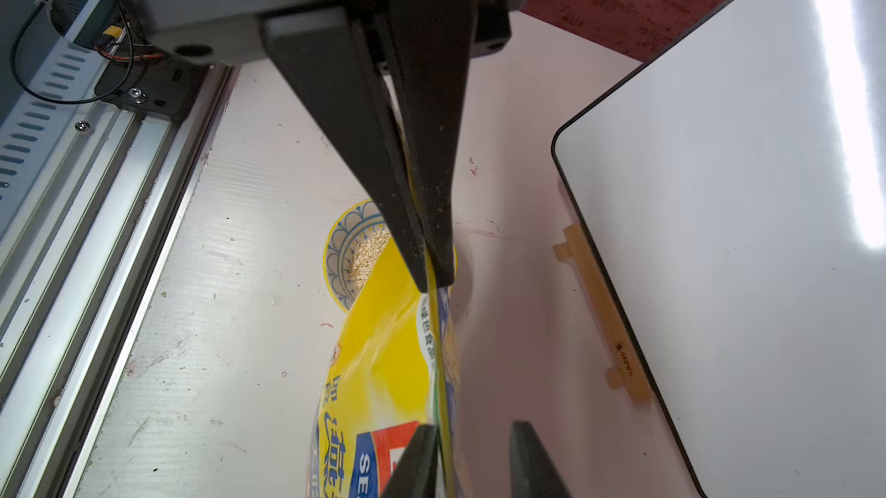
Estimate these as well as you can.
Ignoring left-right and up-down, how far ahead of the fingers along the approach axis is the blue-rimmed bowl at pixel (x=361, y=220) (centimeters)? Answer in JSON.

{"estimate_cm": 24.2}

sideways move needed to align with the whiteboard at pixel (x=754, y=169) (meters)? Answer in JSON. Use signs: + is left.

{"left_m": -0.247}

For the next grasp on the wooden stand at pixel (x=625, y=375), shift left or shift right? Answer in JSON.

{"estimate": "right"}

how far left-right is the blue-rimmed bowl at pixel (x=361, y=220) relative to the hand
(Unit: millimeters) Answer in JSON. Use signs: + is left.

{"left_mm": 108}

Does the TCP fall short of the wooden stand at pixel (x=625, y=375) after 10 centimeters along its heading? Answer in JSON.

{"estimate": true}

